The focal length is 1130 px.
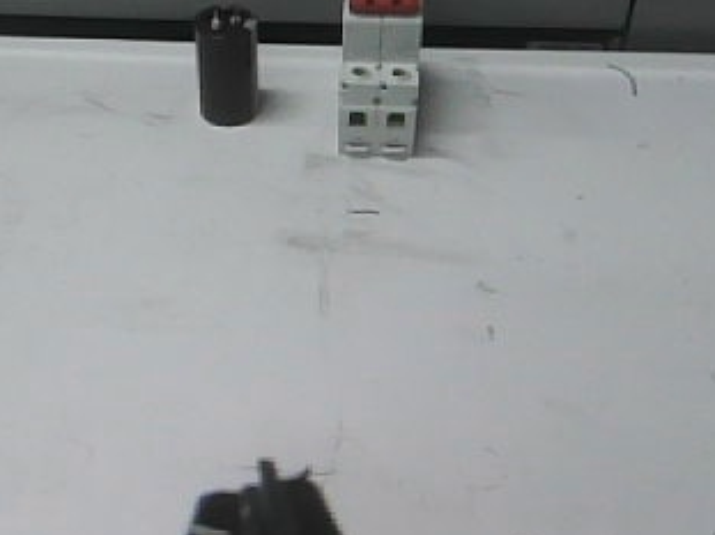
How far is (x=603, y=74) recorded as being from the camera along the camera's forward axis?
0.587m

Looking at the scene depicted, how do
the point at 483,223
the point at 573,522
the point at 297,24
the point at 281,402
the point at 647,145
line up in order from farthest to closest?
the point at 297,24
the point at 647,145
the point at 483,223
the point at 281,402
the point at 573,522

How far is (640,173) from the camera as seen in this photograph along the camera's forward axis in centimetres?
52.9

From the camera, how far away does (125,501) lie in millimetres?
390

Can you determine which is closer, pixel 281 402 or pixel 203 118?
pixel 281 402

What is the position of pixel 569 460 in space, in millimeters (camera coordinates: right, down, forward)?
(74, 68, 411)

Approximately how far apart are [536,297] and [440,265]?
42 millimetres

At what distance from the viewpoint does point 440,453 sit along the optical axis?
0.411 m

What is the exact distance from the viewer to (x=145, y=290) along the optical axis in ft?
1.534

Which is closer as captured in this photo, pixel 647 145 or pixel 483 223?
pixel 483 223

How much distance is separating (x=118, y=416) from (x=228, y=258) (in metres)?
0.095

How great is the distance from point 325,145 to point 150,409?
17.6 centimetres

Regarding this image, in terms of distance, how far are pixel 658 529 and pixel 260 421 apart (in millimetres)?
141

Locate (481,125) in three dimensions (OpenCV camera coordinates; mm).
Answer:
(59, -69, 555)

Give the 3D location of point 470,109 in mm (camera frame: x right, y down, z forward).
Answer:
(55, -78, 564)

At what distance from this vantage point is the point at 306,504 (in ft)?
0.355

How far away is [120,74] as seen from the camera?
0.580 metres

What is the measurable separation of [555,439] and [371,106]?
0.580 ft

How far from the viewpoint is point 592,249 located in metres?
0.493

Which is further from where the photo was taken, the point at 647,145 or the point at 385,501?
the point at 647,145

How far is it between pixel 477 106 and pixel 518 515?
0.237m

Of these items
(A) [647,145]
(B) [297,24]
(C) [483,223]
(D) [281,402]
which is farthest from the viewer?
(B) [297,24]

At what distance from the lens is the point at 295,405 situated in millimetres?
425
